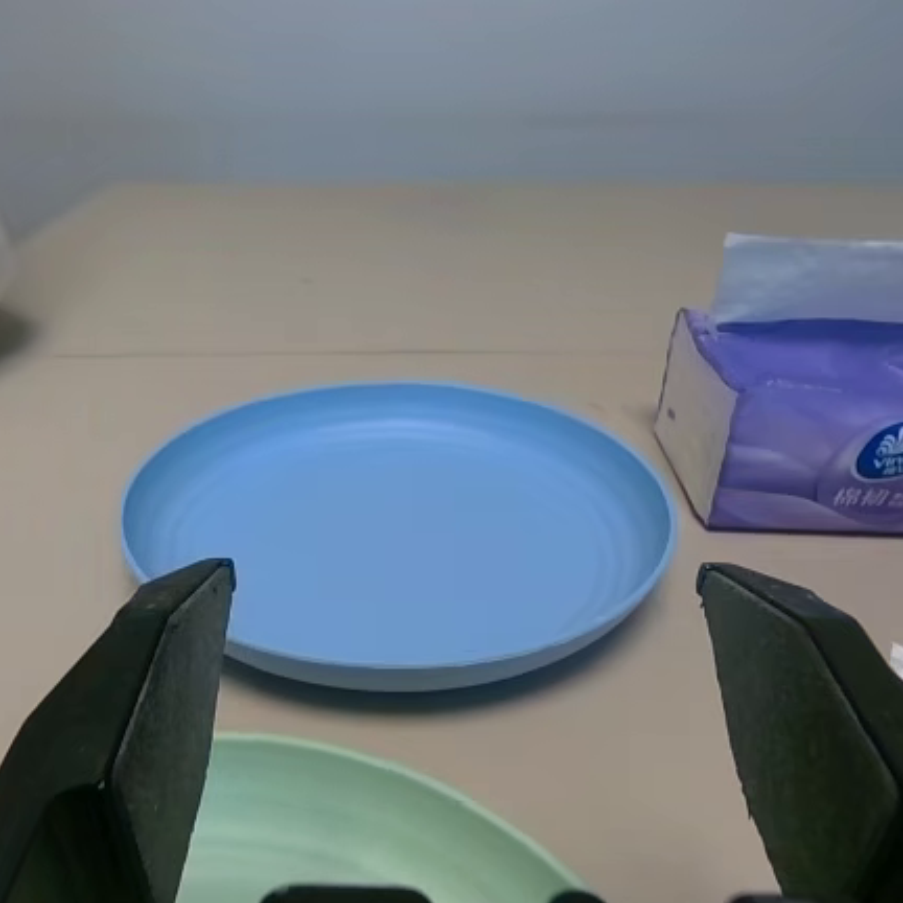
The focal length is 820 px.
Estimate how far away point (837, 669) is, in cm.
8.6
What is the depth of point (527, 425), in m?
0.341
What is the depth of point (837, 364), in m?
0.293
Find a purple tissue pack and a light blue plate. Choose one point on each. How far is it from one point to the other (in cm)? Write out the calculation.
Purple tissue pack: at (845, 396), depth ≈ 28.1 cm
Light blue plate: at (423, 534), depth ≈ 29.8 cm
Difference in the image plane ≈ 15.3 cm
Depth difference = 29.8 - 28.1 = 1.7 cm
Straight-line distance = sqrt(difference in the image plane^2 + depth difference^2) = sqrt(15.3^2 + 1.7^2) = 15.4 cm
